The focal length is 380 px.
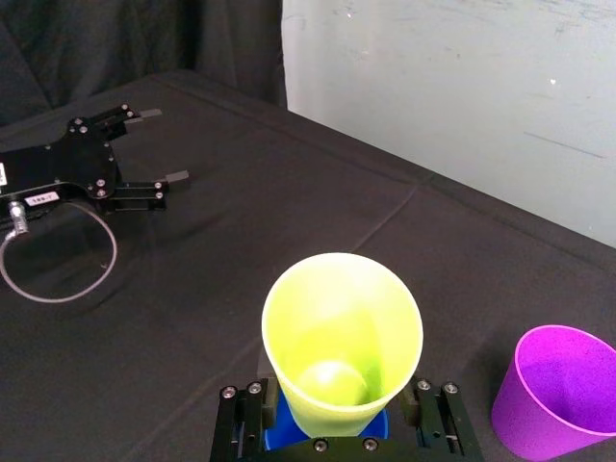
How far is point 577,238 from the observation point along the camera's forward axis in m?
0.389

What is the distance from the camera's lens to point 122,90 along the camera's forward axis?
69.7 centimetres

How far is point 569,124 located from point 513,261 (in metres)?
0.339

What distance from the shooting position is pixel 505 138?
65.1 cm

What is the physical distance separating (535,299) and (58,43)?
2.659ft

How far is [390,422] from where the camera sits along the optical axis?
27.1cm

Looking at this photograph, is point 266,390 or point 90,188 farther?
point 90,188

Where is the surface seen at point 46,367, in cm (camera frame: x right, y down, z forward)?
(-21.9, 10.8, 31.0)

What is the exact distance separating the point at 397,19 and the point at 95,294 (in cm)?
65.2

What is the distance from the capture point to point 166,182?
0.311m

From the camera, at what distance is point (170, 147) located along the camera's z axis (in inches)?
21.47

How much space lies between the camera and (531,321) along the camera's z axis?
12.74 inches

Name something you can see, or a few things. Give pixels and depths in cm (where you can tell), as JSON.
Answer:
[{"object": "yellow-green cup", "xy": [342, 328], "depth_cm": 17.8}, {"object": "blue cup", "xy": [277, 436]}]

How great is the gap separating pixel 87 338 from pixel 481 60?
666 millimetres

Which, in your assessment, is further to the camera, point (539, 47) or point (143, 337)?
point (539, 47)

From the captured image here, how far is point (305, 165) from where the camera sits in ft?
1.648

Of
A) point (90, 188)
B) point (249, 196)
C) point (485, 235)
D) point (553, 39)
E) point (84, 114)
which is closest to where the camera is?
point (90, 188)

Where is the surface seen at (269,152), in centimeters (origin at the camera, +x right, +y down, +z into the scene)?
(-5.9, -11.7, 52.7)
